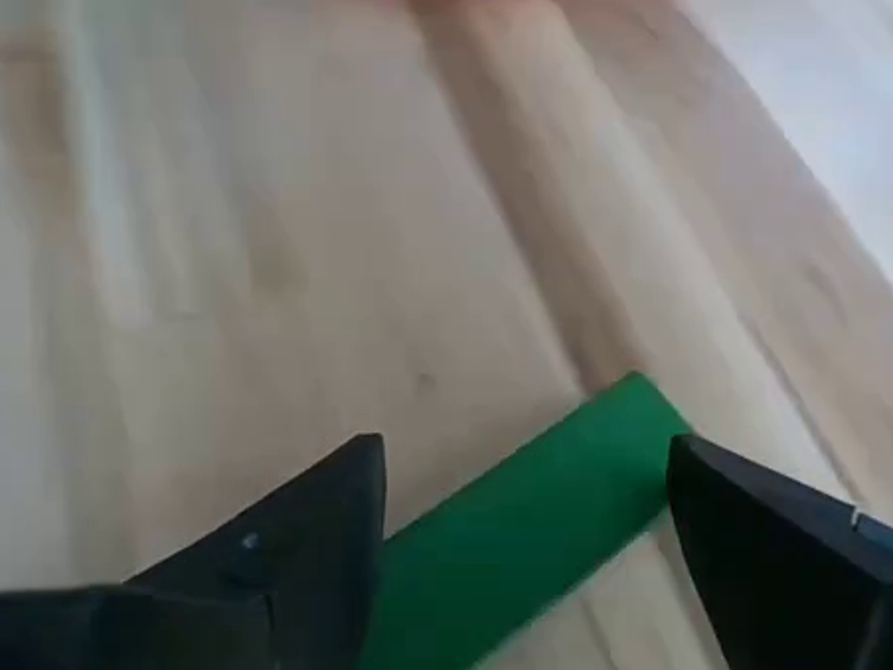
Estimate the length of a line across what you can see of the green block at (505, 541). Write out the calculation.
Actual size ≈ 2.4 cm
Opposite edges: (463, 488), (553, 601)
Apparent size = √((553 - 463)² + (601 - 488)²) = 144 px
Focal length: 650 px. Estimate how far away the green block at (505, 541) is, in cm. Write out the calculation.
Distance from the camera = focal length · actual size / apparent size = 650 · 2.4 / 144 = 10.8 cm
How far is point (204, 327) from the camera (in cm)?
12.6
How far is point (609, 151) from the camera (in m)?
0.162
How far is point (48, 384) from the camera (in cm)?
11.7
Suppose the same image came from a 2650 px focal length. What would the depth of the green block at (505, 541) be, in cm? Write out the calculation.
Distance from the camera = focal length · actual size / apparent size = 2650 · 2.4 / 144 = 44.2 cm
